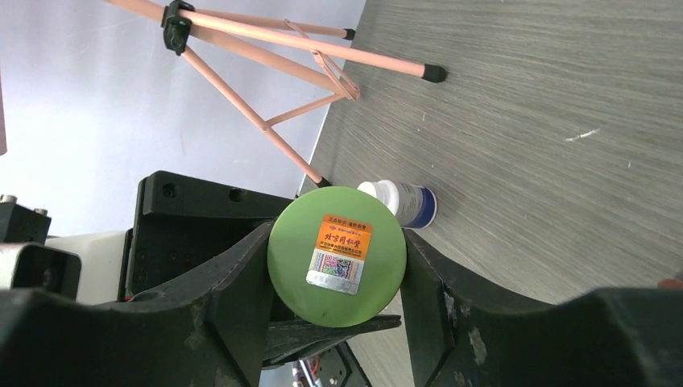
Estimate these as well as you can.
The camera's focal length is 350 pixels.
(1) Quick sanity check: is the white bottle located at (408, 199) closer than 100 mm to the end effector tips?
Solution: no
